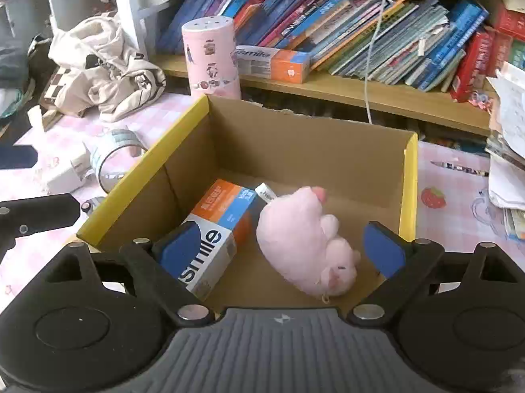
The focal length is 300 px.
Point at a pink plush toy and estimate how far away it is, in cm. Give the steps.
Pixel: (306, 240)
Edge pixels: (272, 267), (338, 230)
Apparent size = √((338 − 272)² + (267 − 230)²) = 76 px
Actual size ≈ 7.0 cm
Depth = focal length × actual size / apparent size = 300 × 7.0 / 76 = 27.6 cm
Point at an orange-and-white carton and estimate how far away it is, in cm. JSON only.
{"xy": [214, 232], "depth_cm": 28.7}
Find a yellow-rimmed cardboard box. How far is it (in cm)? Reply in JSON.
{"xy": [410, 176], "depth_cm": 24.3}
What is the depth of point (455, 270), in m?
0.078
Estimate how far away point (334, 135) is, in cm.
31.1
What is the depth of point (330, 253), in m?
0.253
